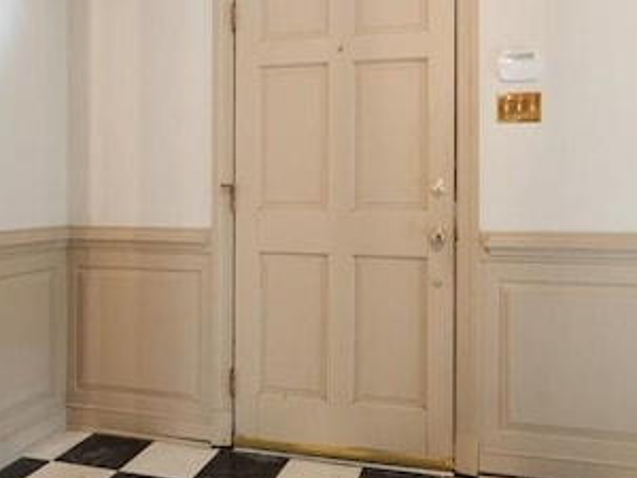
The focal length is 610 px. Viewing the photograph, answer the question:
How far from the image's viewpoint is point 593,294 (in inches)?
93.5

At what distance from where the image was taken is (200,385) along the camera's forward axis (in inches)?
111

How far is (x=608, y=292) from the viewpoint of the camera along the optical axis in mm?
2362

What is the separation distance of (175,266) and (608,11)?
2.09 meters

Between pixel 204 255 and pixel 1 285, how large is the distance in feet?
2.76

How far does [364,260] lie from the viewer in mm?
2597

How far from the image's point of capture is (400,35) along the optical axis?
8.09 feet

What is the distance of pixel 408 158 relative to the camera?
2509mm

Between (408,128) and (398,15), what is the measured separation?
0.47 m

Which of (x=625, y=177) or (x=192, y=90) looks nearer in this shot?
(x=625, y=177)

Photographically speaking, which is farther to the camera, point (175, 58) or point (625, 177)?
point (175, 58)

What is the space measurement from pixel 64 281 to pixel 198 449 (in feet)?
3.32

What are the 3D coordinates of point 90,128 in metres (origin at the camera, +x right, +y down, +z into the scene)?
(-1.08, -0.53, 2.88)

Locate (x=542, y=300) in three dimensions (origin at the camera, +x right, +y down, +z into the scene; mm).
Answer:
(881, 237, 2422)

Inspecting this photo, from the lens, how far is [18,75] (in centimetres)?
260

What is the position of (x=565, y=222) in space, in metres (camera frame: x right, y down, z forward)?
(0.96, -0.07, 2.37)

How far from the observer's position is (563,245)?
236 centimetres

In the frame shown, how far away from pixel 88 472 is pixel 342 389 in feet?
3.55

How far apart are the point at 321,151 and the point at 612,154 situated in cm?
115

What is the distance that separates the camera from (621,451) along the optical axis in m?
2.39
